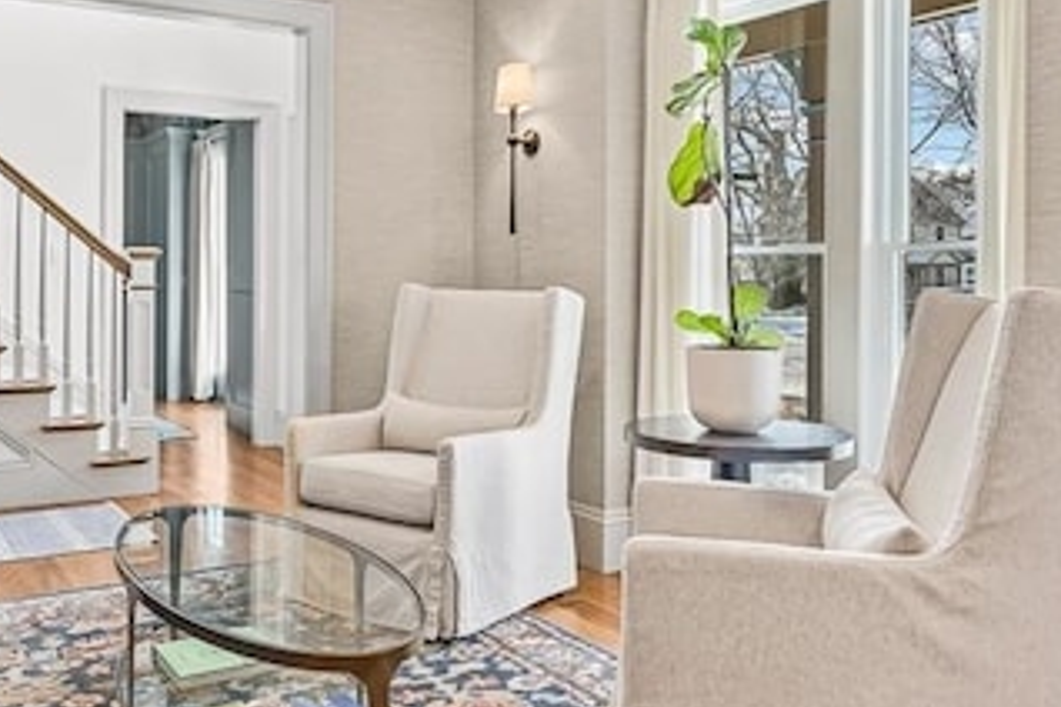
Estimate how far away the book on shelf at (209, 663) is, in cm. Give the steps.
Edge pixels: (161, 679), (257, 660)
True span ≈ 21.7 cm
Span in the image = √((257 − 161)² + (679 − 660)²) = 98 px
Focal length ≈ 1030 px
Depth = focal length × true span ÷ span in the image = 1030 × 21.7 ÷ 98 = 228.1 cm
